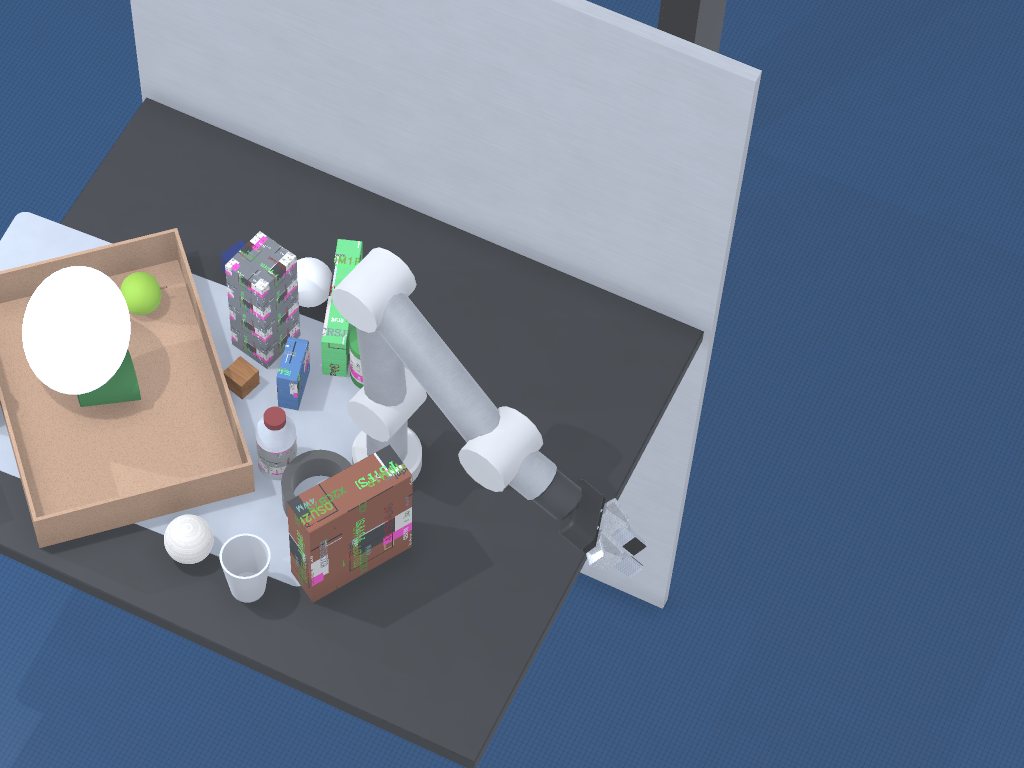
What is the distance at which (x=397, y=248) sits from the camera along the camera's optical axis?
166.26 inches

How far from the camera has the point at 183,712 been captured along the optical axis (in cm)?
479.0

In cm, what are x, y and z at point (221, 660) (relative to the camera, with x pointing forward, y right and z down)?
(484.1, -47.9, 45.6)

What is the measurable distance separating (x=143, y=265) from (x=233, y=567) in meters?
0.51

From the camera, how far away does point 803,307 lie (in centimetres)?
523.8

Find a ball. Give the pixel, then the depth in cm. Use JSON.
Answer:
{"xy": [188, 539], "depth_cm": 389.6}

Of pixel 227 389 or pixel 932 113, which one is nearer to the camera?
pixel 227 389

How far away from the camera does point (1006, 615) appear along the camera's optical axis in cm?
493.5

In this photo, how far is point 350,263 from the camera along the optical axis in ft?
13.46

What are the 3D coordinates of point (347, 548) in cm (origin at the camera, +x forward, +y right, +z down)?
(385.7, -21.6, 21.6)

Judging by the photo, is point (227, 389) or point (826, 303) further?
point (826, 303)

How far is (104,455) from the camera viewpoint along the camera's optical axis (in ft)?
13.21

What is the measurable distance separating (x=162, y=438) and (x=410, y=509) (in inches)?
15.53

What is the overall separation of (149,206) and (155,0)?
1.002 feet

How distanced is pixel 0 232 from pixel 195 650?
91.2cm

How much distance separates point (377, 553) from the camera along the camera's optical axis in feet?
12.88

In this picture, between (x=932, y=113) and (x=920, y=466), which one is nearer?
(x=920, y=466)

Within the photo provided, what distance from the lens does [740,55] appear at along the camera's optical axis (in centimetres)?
552.5
